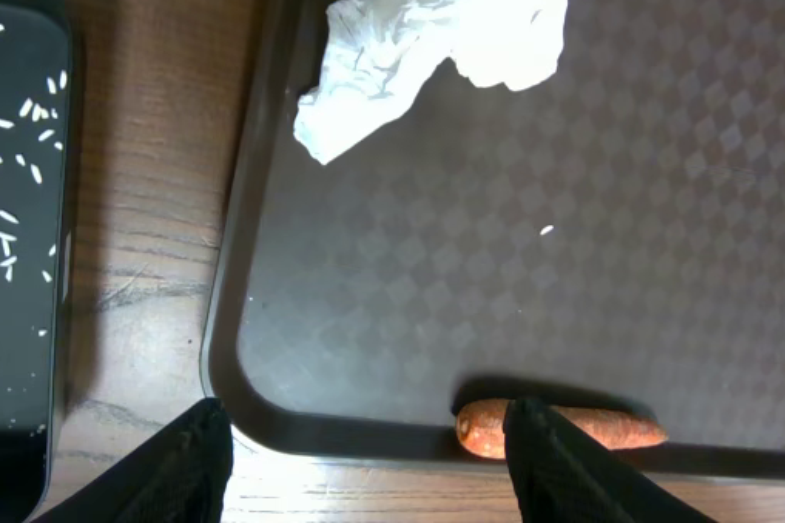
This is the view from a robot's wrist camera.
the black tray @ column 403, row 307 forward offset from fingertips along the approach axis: 12.3 cm
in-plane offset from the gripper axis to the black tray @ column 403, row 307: right by 1.8 cm; down by 5.4 cm
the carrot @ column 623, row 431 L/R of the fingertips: right
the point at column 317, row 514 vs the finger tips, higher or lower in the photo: lower
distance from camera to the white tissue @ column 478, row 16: 17.5 cm
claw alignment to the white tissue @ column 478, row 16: right by 4.1 cm; up by 6.8 cm
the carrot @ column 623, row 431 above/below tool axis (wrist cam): down by 12.6 cm
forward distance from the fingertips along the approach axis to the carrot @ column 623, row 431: 11.8 cm
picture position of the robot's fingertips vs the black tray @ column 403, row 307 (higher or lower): lower
